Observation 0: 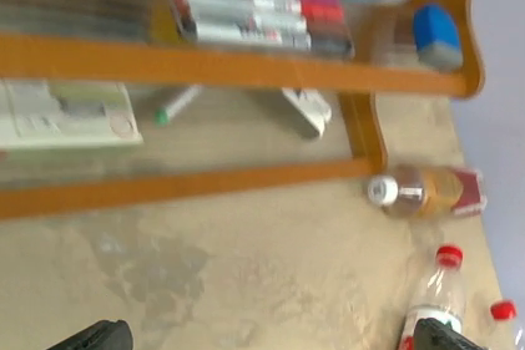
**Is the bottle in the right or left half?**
right

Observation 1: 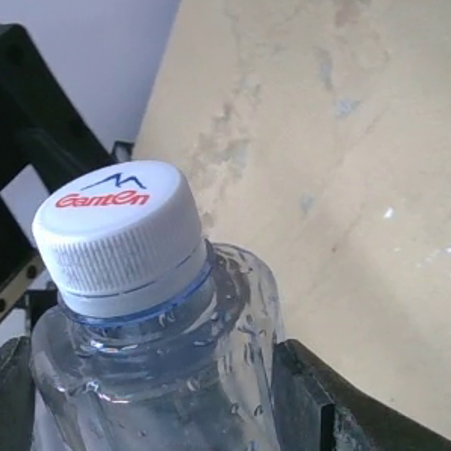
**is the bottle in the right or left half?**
left

